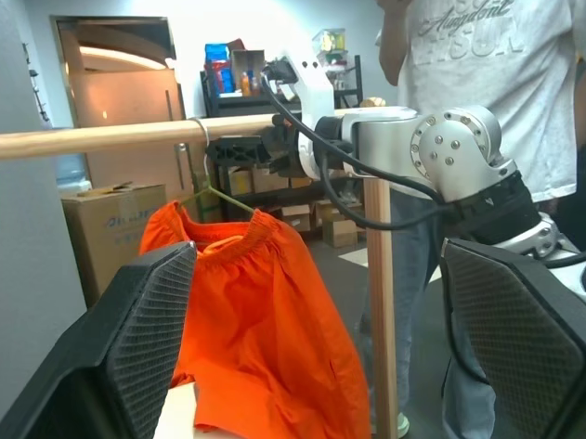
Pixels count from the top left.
The spot at pixel x=407, y=74 has a depth from the camera of 906 mm.
The scene depth at the spot at pixel x=500, y=111 is 806 mm.
The spot at pixel x=501, y=360 has a depth from the camera of 79 mm.
Of the spot at pixel x=564, y=83 and the spot at pixel x=269, y=131, the one in front from the camera's view is the spot at pixel x=269, y=131.
The 3D distance between the spot at pixel x=220, y=152 and the spot at pixel x=407, y=74 comes to 685 mm.
Measured from the camera, the spot at pixel x=339, y=420 is 373 mm away.
